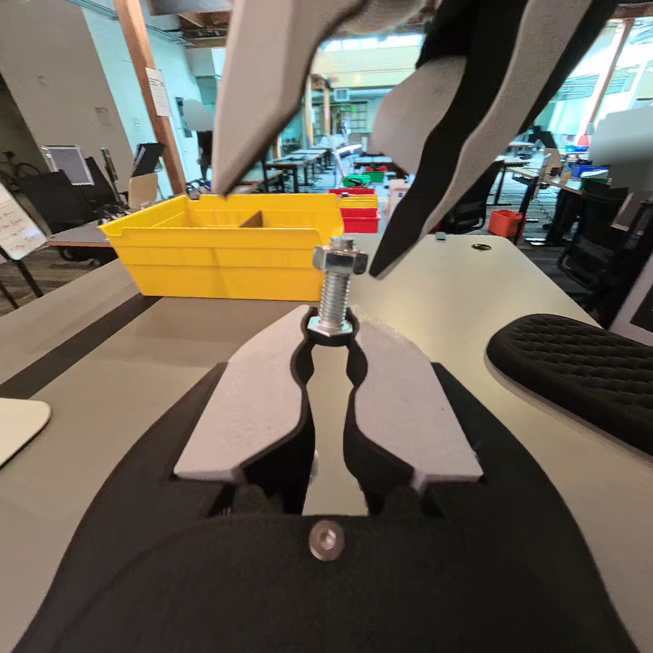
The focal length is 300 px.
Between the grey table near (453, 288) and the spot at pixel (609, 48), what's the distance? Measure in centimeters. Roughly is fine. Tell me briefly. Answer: Just about 763 centimeters.
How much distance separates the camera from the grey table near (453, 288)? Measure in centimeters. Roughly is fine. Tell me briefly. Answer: 43 centimeters.
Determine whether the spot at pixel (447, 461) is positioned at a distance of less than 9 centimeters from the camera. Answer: yes
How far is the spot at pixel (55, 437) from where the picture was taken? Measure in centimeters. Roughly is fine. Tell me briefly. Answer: Depth: 24 centimeters.
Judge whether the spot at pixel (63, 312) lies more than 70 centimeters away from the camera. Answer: no
